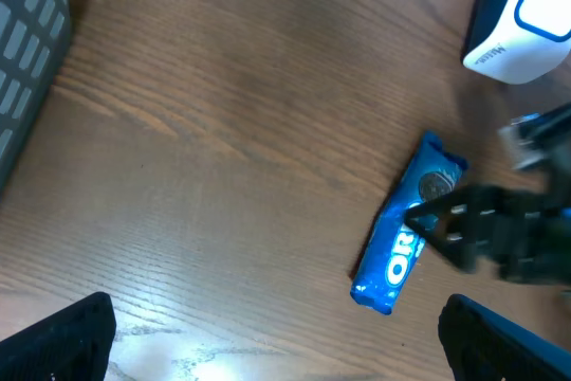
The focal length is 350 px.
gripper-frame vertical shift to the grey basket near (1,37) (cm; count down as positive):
-6.5
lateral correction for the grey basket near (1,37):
left
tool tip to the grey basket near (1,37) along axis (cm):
16.6
